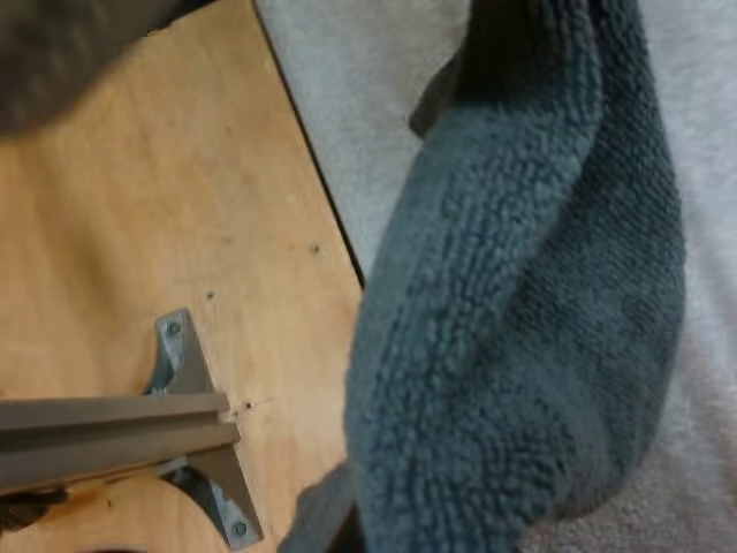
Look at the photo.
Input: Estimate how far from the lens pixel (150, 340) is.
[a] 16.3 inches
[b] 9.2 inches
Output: a
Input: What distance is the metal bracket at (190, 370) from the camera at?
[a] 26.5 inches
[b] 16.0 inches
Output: b
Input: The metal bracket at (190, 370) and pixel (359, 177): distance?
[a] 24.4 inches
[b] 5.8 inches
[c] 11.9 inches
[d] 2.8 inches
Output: b
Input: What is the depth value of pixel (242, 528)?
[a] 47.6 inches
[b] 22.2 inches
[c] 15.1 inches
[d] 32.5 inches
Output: c
